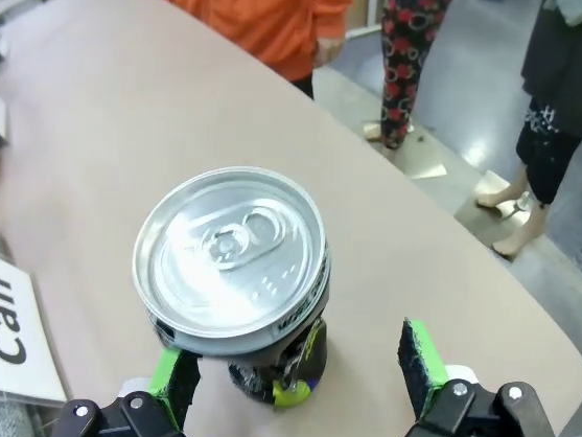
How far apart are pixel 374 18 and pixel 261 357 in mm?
2672

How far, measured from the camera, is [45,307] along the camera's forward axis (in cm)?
22.9

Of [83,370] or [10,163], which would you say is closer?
[83,370]

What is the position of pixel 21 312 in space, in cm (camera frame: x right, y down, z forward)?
(-18.0, 6.1, 20.3)

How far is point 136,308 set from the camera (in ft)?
0.755

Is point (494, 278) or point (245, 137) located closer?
point (494, 278)

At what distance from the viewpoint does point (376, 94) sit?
1.900 meters

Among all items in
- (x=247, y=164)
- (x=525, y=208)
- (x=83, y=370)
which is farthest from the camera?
(x=525, y=208)

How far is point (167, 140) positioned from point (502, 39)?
3134 mm

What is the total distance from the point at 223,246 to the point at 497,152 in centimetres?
189.4

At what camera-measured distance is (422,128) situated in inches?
69.28

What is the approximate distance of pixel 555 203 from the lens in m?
1.437

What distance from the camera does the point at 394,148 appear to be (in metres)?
1.574

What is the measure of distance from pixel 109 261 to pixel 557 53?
112.3 centimetres

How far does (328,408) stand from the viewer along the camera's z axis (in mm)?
189

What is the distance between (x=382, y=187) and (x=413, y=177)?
1355 millimetres

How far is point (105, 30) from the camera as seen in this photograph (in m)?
0.529

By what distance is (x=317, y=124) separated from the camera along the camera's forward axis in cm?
33.7

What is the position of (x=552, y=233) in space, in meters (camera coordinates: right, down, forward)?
(1.101, 0.052, 1.335)

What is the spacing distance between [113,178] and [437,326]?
0.281 m

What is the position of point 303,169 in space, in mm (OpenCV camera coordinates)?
(10, -39, 301)

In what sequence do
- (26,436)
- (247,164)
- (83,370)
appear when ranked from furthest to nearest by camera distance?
(247,164), (83,370), (26,436)

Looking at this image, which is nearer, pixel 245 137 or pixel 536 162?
pixel 245 137
